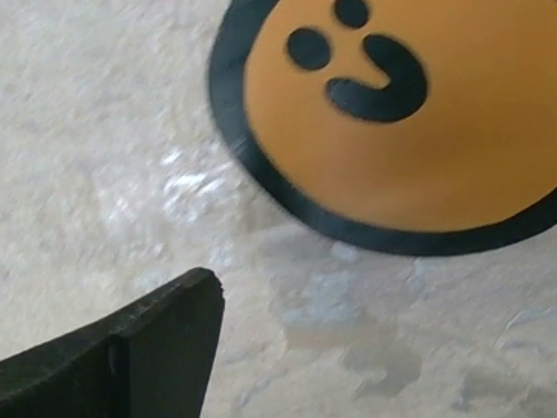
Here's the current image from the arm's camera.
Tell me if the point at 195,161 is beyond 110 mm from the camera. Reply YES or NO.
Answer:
YES
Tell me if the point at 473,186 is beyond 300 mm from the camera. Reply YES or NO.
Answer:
NO
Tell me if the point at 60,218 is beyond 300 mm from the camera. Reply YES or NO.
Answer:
NO
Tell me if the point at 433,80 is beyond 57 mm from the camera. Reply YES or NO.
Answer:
YES
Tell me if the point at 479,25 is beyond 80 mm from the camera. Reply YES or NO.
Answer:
YES
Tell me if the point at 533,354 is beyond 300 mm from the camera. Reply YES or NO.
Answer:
NO
